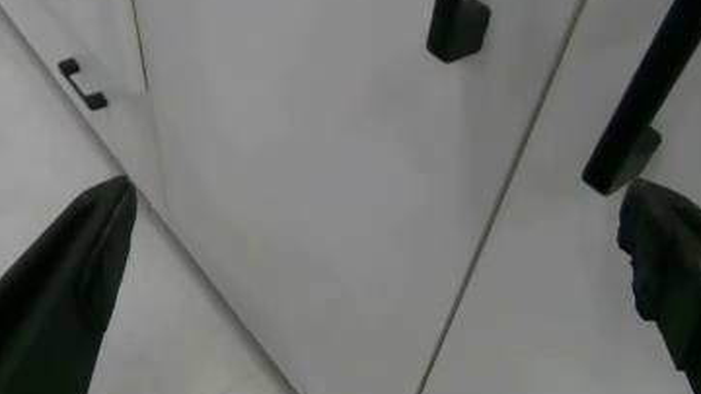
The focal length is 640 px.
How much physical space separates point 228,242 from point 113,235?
1.683ft

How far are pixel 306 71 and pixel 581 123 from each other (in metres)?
0.180

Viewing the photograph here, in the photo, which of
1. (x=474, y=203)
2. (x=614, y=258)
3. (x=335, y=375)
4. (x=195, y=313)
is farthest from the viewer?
(x=195, y=313)

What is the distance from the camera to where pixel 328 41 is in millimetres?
333

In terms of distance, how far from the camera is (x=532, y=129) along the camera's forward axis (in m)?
0.247

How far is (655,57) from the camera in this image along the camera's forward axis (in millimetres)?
170

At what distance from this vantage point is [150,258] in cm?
84.5

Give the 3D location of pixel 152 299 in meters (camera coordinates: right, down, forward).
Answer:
(-0.259, 0.134, 0.809)

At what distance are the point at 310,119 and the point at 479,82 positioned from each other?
147 mm

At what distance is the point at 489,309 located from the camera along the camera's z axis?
318 mm

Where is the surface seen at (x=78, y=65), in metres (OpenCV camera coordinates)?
(-0.344, -0.165, 0.787)

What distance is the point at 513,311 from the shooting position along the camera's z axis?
302 millimetres

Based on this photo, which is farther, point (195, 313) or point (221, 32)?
point (195, 313)

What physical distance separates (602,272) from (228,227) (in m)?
0.410

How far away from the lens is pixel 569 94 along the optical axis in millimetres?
226

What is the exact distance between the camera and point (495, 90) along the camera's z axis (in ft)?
0.833

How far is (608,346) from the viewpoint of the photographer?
261 mm

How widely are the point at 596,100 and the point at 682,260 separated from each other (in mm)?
132

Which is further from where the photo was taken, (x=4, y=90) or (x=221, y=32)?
(x=4, y=90)

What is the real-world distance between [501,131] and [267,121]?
0.697 feet

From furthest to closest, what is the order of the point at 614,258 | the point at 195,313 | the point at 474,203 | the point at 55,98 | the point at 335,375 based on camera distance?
the point at 55,98 → the point at 195,313 → the point at 335,375 → the point at 474,203 → the point at 614,258

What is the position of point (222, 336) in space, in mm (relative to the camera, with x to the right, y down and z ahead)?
(-161, 174, 776)

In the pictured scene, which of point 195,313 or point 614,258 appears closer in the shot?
point 614,258
